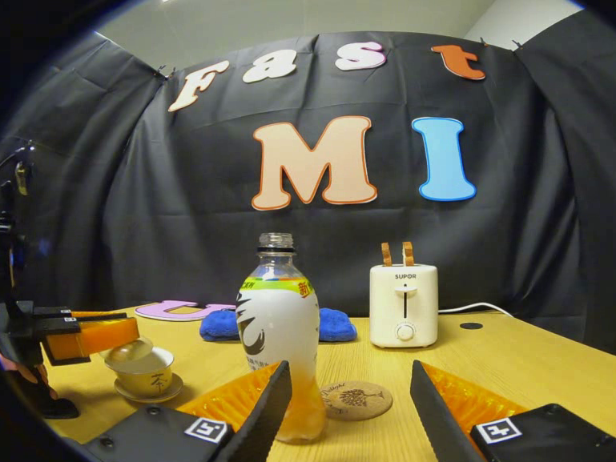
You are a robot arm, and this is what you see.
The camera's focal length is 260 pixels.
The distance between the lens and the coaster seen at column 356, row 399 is 0.244 metres.
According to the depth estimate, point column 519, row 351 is 0.288 metres from the camera.
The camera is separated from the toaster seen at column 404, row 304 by 0.415 metres.
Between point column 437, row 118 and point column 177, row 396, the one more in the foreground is point column 177, row 396.
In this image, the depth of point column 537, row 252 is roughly 0.542 metres.
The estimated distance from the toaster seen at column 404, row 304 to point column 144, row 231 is 1.042 metres.
